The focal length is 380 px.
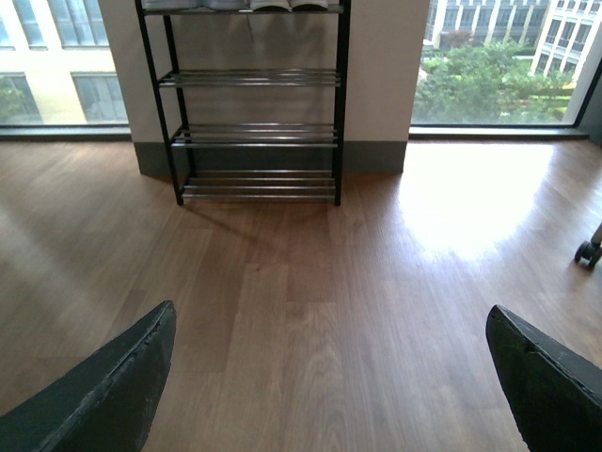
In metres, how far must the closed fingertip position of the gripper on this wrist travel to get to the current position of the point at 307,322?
0.676

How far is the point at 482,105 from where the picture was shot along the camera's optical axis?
1646 mm

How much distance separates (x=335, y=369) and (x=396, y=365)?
0.361ft

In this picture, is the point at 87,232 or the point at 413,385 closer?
the point at 413,385

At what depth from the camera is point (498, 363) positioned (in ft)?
0.313

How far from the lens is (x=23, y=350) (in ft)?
2.275

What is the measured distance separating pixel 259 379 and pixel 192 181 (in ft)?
2.721

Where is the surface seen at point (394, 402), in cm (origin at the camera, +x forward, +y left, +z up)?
(61.2, -15.3, -28.2)

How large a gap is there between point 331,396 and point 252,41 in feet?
3.220

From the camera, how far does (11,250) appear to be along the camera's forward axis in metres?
0.949

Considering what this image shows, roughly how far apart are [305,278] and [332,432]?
0.359 m

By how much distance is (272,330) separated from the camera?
741 millimetres

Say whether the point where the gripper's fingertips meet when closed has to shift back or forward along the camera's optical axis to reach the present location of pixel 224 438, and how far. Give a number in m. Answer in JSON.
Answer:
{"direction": "forward", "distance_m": 0.470}

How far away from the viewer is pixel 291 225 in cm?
105.9

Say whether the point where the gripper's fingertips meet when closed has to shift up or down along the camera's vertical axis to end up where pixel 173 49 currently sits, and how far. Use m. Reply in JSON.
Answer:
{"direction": "up", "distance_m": 0.560}

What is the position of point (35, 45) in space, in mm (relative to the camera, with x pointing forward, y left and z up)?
(1497, 1073, 745)

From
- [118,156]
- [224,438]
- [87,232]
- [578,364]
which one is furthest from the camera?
[118,156]

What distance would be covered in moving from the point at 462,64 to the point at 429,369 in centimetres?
136.6

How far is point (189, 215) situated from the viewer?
3.647 feet

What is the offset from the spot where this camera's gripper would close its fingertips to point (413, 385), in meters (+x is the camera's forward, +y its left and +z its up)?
(0.536, -0.184, -0.242)

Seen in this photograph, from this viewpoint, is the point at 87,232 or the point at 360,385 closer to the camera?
the point at 360,385

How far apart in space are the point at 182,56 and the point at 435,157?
0.979 metres

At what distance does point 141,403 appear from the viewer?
8.1 centimetres

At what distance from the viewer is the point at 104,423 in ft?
0.225

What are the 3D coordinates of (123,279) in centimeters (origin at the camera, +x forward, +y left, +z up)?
(85.9, 40.9, -11.2)

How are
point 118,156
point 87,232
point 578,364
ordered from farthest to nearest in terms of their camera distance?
point 118,156, point 87,232, point 578,364

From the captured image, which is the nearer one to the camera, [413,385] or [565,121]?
[413,385]
